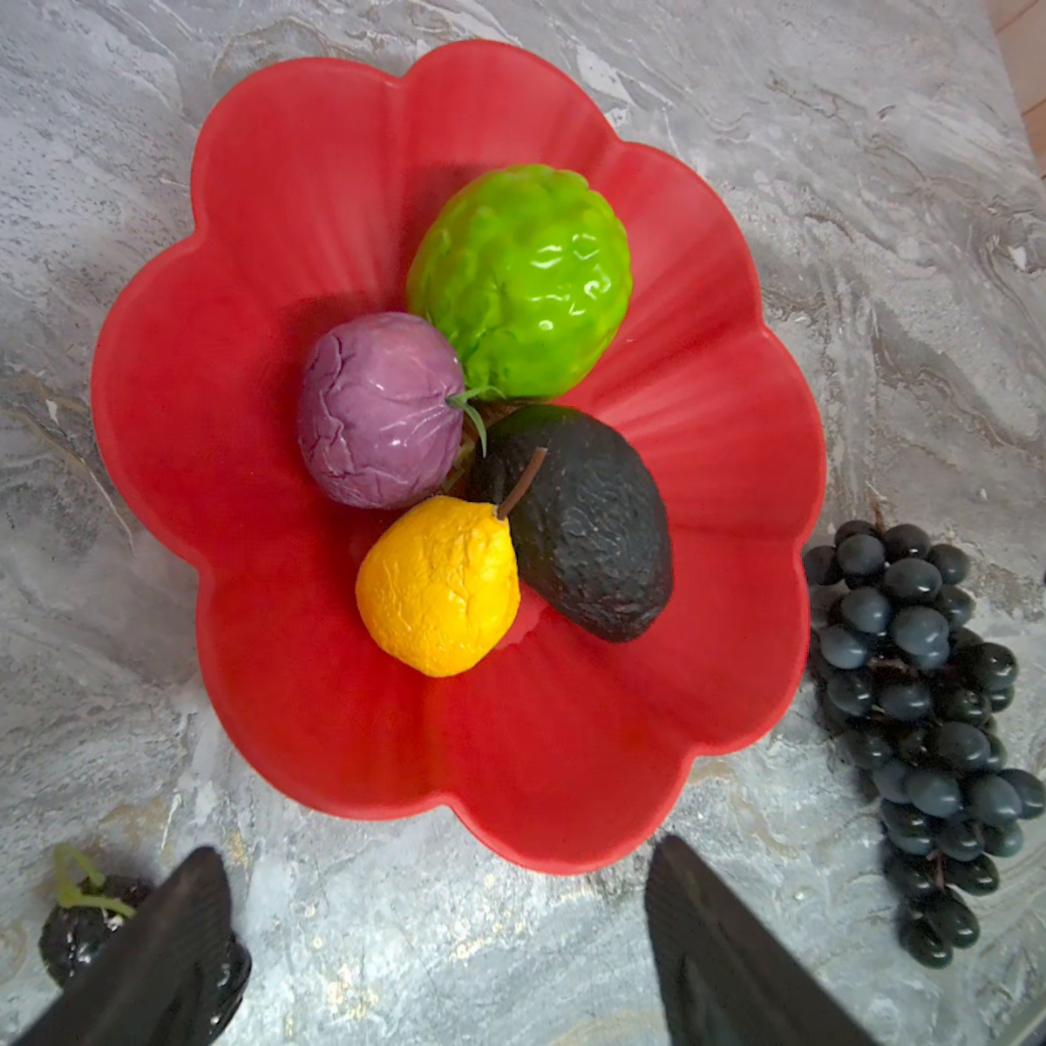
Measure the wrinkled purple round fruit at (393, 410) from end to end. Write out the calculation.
Physical size: about 5.0 cm
Edge pixels: (299, 405), (463, 415)
Size in the image = sqrt((463 - 299)^2 + (415 - 405)^2) = 164 px
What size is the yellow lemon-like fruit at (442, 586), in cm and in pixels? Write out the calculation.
Physical size: about 5.3 cm
Edge pixels: (382, 647), (507, 522)
Size in the image = sqrt((507 - 382)^2 + (647 - 522)^2) = 177 px
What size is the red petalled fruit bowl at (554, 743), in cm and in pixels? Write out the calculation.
Physical size: about 24.4 cm
Edge pixels: (294, 61), (643, 841)
Size in the image = sqrt((643 - 294)^2 + (841 - 61)^2) = 855 px
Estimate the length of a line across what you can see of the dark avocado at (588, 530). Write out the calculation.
Physical size: about 8.4 cm
Edge pixels: (516, 411), (647, 626)
Size in the image = sqrt((647 - 516)^2 + (626 - 411)^2) = 252 px
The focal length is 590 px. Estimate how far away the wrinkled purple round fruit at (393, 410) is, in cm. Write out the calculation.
Depth = focal length * physical size / size in the image = 590 * 5.0 / 164 = 18.0 cm
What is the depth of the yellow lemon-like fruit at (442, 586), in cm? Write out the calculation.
Depth = focal length * physical size / size in the image = 590 * 5.3 / 177 = 17.7 cm
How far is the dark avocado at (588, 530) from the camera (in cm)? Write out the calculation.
Depth = focal length * physical size / size in the image = 590 * 8.4 / 252 = 19.7 cm
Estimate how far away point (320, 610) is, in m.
0.192
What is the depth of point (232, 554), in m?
0.161
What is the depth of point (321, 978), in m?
0.189
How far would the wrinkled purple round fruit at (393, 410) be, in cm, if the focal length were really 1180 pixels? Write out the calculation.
Depth = focal length * physical size / size in the image = 1180 * 5.0 / 164 = 36.0 cm
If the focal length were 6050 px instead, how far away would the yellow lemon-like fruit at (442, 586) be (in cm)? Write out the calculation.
Depth = focal length * physical size / size in the image = 6050 * 5.3 / 177 = 181.2 cm
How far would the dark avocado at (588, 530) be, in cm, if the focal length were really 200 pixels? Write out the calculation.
Depth = focal length * physical size / size in the image = 200 * 8.4 / 252 = 6.7 cm
